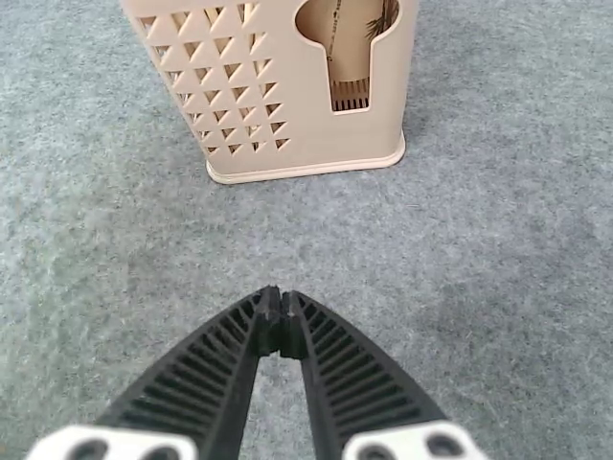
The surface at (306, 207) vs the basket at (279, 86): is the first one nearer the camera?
No
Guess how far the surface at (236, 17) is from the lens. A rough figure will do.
20 cm
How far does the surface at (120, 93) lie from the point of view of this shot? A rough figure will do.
37 cm
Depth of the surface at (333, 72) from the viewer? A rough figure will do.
24 cm
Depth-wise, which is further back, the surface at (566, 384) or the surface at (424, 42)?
The surface at (424, 42)
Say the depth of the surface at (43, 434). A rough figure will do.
24 cm
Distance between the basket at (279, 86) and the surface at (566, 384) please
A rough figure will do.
22 cm
